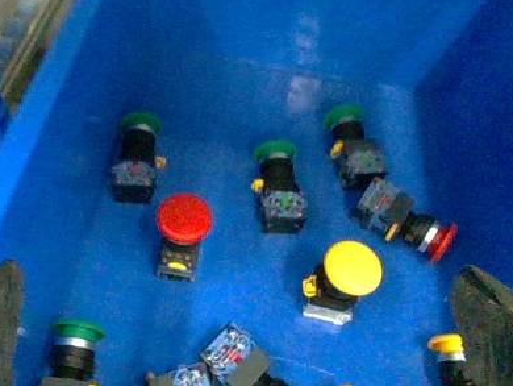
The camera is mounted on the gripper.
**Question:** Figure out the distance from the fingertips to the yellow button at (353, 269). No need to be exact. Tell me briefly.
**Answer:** approx 27 cm

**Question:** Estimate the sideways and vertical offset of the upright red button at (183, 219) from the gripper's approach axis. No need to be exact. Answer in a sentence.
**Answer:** It's 1 cm to the left and 15 cm down.

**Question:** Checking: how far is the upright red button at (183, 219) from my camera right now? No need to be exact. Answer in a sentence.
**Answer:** It's about 37 cm away.

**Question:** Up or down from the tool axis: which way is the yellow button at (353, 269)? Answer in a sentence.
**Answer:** In the gripper's frame, pointing straight at the yellow button at (353, 269) requires the gripper to move down.

